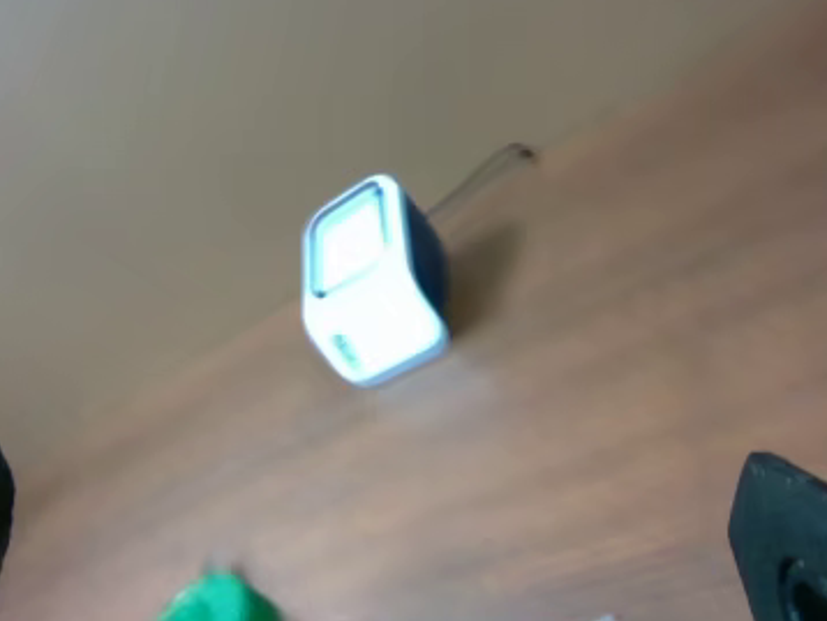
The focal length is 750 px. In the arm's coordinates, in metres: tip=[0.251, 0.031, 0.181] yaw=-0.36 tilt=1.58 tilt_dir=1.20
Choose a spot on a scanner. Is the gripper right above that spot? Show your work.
Scanner: pixel (377, 280)
Where the gripper would land: below the picture
Error right in the picture ≈ -0.106 m
Error up in the picture ≈ 0.365 m
Picture right, in the arm's axes = (cos(yaw), sin(yaw)) = (cos(-0.36), sin(-0.36)) = (0.936, -0.352)
Picture up, in the arm's axes = (-sin(yaw), cos(yaw)) = (0.352, 0.936)
Move = error right × picture right + error up × picture up = -0.106 × (0.936, -0.352) + 0.365 × (0.352, 0.936) = (0.029, 0.379) m
Target = tip + move = (0.251, 0.031) + (0.029, 0.379) = (0.280, 0.410) m
Distance to move = √(0.029² + 0.379²) = 0.380 m
Lined up (within 0.02 m)? 0.380 ≥ 0.02, so no
